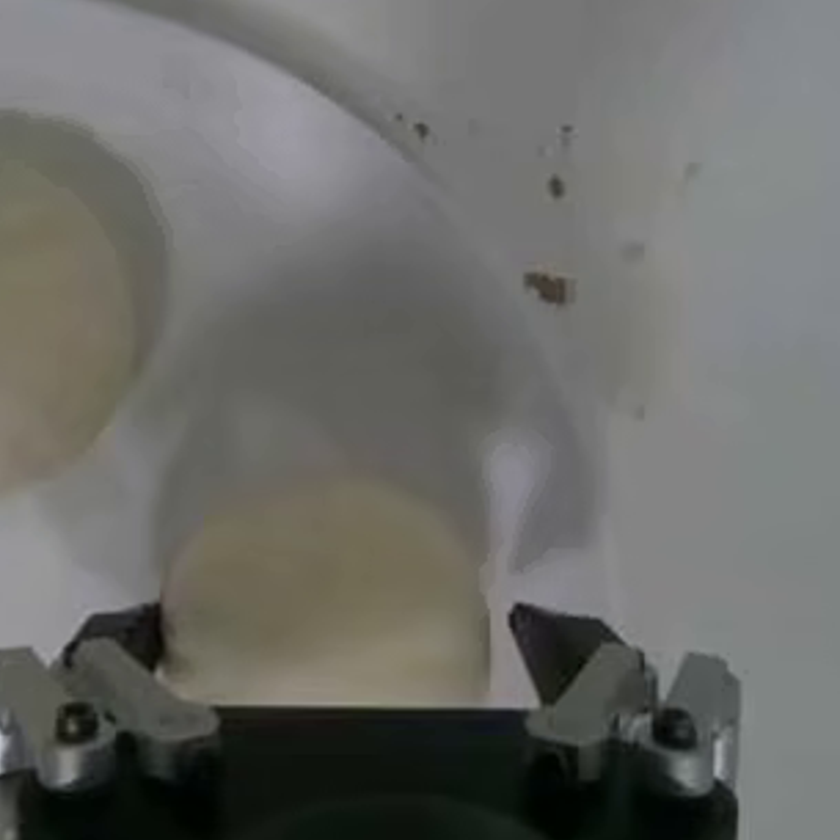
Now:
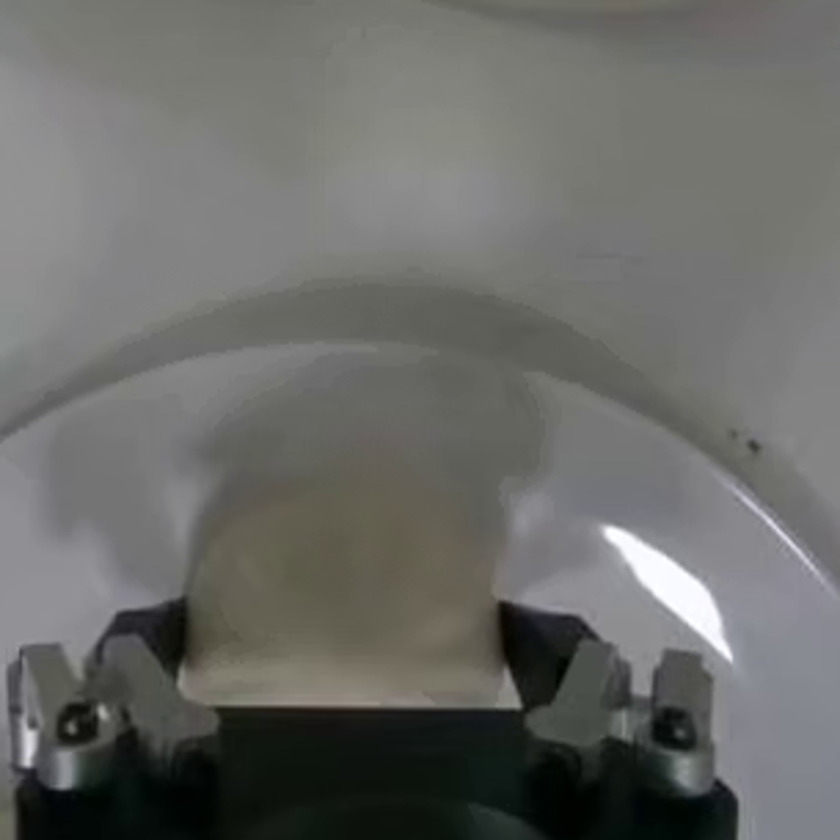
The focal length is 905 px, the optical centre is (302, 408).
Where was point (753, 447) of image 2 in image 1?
[421, 130]
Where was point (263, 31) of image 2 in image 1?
out of view
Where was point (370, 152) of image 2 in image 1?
out of view
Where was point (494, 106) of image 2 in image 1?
out of view
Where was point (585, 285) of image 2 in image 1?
out of view
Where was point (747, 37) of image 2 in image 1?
out of view
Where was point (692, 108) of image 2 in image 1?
out of view
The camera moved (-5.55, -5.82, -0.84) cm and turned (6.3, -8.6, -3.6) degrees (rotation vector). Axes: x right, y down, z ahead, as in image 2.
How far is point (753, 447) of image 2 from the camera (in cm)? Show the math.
In image 1: (421, 130)
Lens distortion: small
Without the rotation = (421, 130) rotated by (-6.3, 8.6, 3.6) degrees = (572, 241)
Disparity in y = 241 − 447 = -206 px
Pixels from centre = 241 − 408 = -167 px
Depth = (focal length × move down − pixels from centre × move ahead) ÷ disparity = (905 × (-5.82) − (-167) × (-0.84)) ÷ (-206) = (-5267.1 − 140.28) ÷ (-206) = -5407.38 ÷ (-206) = 26.2 cm
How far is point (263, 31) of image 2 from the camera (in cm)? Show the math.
In image 1: out of view, so can't triangulate
Depth ≈ 25.7 cm
